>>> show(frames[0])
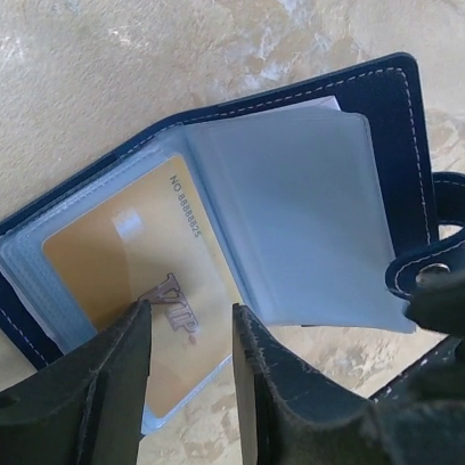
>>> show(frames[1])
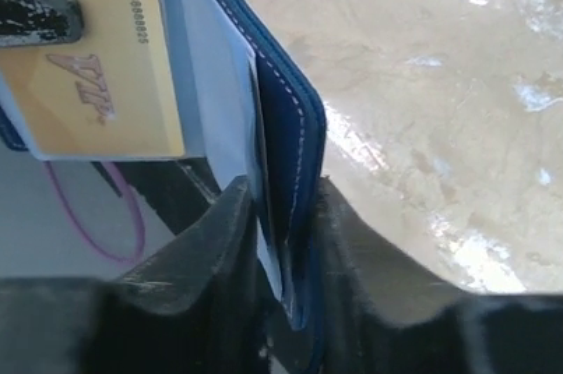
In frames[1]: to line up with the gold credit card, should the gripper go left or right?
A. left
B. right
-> A. left
